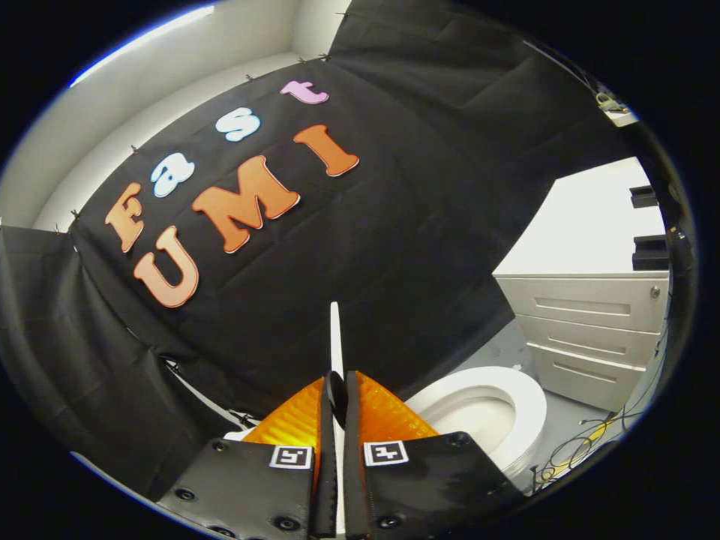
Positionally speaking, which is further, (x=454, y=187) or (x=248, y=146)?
(x=454, y=187)

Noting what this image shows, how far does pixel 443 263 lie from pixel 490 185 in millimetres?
527

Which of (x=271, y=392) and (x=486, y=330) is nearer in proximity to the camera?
(x=271, y=392)

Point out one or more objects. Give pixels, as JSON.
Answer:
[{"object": "toilet lid", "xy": [335, 338]}, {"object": "toilet seat", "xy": [530, 409]}, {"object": "bowl", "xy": [478, 412]}]

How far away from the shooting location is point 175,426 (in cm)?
57.9

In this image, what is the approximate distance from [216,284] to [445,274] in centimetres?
96.5

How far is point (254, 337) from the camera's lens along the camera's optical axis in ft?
2.877

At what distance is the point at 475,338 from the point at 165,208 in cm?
160.4

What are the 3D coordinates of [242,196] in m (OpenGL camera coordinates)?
(-0.449, 0.337, -0.842)

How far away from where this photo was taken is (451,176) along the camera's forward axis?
1.046 metres

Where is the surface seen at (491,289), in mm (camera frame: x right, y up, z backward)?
(672, -108, -1124)

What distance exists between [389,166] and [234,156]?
2.194 ft

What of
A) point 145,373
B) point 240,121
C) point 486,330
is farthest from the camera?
point 486,330

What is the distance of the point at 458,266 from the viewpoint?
1071 mm

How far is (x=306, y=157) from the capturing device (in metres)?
0.906

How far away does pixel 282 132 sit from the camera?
87.8 cm

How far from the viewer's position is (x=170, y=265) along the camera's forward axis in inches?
31.09

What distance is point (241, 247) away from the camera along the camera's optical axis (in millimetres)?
848
